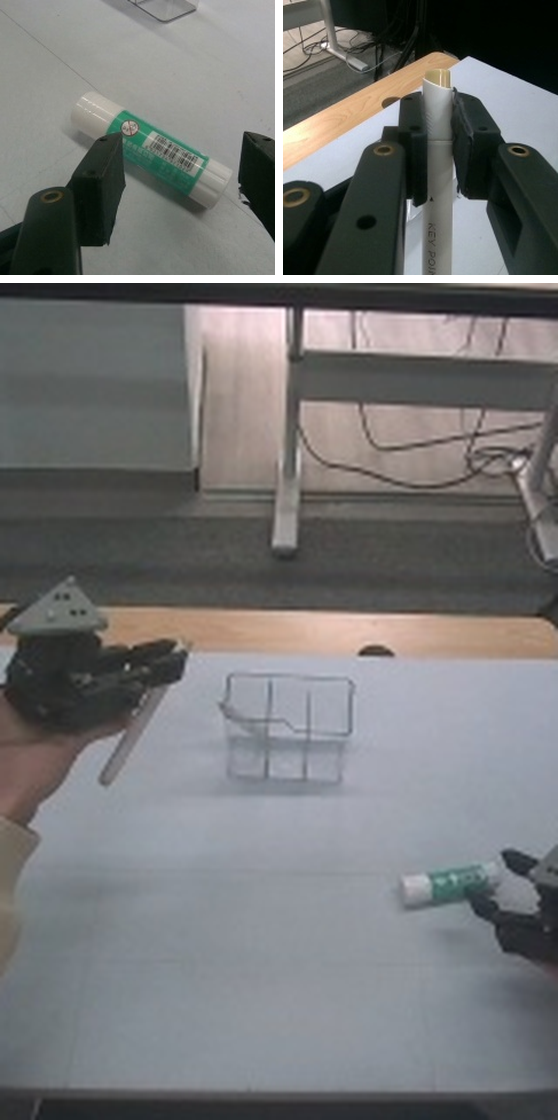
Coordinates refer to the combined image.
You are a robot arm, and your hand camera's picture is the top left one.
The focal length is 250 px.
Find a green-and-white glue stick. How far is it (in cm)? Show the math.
Location: (151, 150)
Opposite edges: (76, 101), (223, 191)
Size in pixels = √((223 - 76)² + (191 - 101)²) = 172 px
Physical size ≈ 9.7 cm
Distance = focal length · physical size / size in pixels = 250 · 9.7 / 172 = 14.1 cm
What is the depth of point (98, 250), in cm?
12.4
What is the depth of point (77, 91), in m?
0.18
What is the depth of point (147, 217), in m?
0.14
